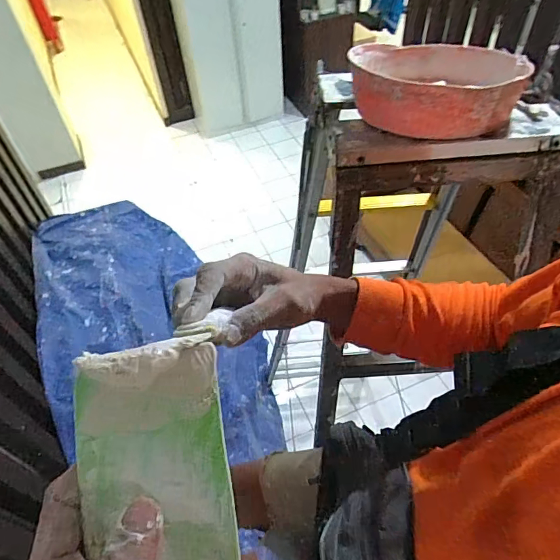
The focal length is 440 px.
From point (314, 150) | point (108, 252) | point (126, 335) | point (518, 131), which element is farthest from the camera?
point (108, 252)

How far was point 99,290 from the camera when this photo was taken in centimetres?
213.9

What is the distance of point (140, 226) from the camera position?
2522mm

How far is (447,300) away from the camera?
46.5 centimetres

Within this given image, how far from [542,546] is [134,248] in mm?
2403

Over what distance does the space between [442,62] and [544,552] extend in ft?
1.93

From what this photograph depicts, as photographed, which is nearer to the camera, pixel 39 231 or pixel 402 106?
pixel 402 106

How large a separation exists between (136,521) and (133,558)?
1.6 cm

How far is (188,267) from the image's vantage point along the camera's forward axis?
2.34m

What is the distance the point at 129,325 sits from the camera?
6.801 ft

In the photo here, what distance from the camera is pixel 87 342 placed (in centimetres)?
198.6

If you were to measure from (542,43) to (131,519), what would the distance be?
1.961ft

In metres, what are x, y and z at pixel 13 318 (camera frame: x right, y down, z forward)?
(-1.088, 0.157, 1.791)

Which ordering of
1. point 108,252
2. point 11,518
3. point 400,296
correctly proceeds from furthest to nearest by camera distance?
point 108,252, point 11,518, point 400,296

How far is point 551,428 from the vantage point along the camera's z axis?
0.23 meters

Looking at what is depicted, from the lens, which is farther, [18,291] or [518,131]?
[18,291]

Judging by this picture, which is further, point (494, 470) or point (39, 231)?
point (39, 231)

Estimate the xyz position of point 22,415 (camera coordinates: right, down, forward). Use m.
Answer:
(-0.886, 0.466, 1.508)

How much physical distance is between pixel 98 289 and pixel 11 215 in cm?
58.1

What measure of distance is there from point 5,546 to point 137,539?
1.27 meters

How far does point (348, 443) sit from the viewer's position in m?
0.41

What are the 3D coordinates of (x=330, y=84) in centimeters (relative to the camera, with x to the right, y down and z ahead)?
(7.3, -28.2, 63.2)

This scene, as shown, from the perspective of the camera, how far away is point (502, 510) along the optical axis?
0.25 metres
